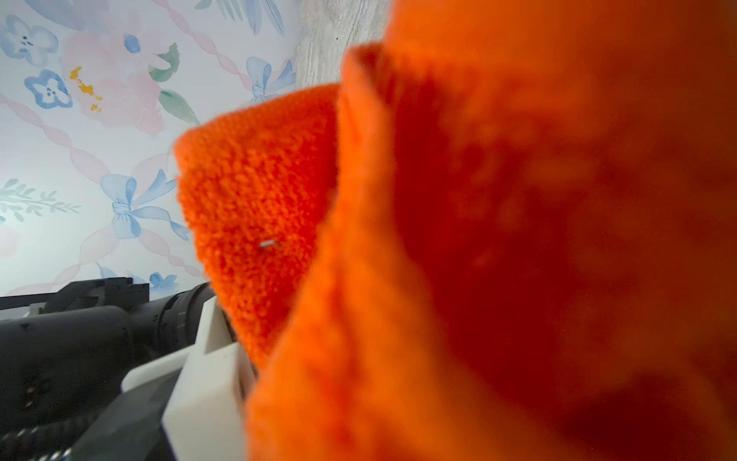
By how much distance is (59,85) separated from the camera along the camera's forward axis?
499 millimetres

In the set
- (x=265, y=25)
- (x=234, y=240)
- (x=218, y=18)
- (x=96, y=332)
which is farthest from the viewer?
(x=265, y=25)

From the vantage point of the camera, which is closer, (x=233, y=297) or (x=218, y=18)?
(x=233, y=297)

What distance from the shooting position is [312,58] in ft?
1.828

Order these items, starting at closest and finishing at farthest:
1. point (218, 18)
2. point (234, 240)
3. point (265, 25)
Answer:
point (234, 240) → point (218, 18) → point (265, 25)

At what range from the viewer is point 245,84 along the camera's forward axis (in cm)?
65.9

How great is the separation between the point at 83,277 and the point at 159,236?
176 mm

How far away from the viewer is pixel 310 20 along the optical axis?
558 millimetres

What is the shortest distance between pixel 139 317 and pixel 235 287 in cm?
16.5

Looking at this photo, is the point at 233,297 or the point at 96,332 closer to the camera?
the point at 233,297

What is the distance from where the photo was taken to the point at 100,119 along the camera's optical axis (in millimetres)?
540

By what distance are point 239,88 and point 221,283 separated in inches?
28.70

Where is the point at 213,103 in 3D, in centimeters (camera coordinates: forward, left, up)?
(63.6, 34.0, 29.3)

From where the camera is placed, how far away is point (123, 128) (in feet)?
1.842

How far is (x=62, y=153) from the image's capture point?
1.719ft

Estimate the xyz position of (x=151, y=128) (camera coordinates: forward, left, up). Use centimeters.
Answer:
(58.5, 45.7, 21.6)

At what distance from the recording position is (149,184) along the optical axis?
2.003 ft

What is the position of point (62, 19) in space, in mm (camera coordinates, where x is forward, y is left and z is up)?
(482, 544, 371)

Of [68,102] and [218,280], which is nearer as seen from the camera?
[218,280]

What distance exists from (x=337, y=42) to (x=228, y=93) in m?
0.341

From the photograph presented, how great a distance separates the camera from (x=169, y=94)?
58.8 cm

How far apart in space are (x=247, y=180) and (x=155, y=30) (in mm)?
736
